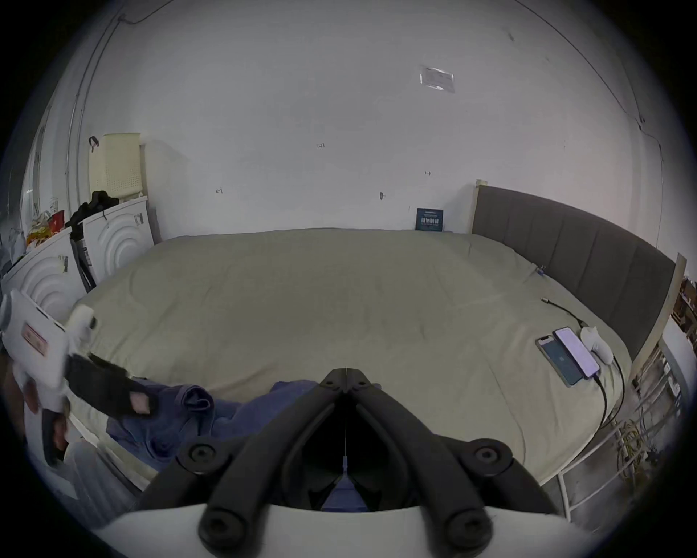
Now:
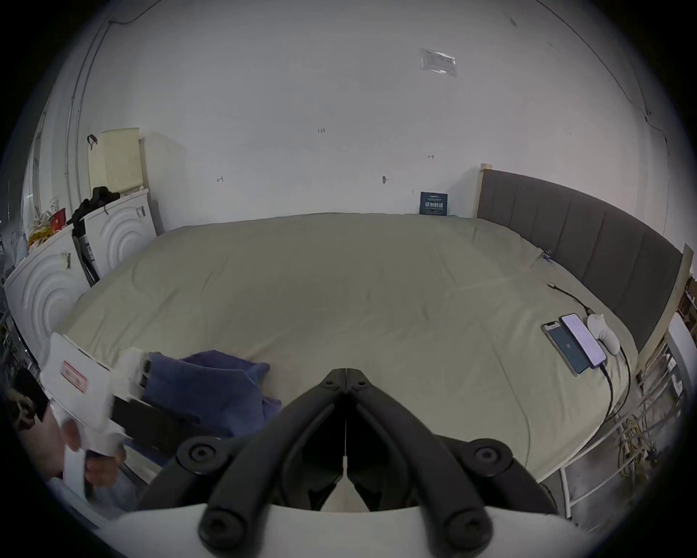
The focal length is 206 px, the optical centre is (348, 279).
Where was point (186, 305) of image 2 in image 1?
[184, 318]
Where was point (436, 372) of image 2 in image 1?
[433, 387]
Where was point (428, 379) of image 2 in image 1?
[426, 394]
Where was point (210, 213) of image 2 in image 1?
[208, 223]
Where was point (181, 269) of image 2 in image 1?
[179, 280]
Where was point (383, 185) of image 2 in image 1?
[380, 201]
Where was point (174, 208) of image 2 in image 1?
[172, 217]
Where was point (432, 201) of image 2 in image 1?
[428, 216]
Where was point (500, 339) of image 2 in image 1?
[494, 355]
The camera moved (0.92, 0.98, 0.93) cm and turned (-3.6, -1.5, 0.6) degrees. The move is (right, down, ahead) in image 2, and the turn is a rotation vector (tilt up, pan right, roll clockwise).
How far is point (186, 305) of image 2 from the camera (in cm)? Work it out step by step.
In image 1: (184, 318)
Lens distortion: too large to triangulate
Depth by eye ≈ 37.7 cm
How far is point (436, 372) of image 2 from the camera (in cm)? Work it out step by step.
In image 1: (433, 387)
Lens distortion: too large to triangulate
Depth by eye ≈ 26.6 cm
